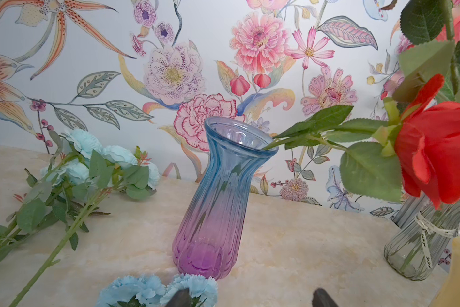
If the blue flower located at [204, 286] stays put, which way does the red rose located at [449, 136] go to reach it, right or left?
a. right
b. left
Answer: b
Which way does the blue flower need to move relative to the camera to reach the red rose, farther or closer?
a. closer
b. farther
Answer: a
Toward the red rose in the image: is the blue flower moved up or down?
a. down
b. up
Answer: b
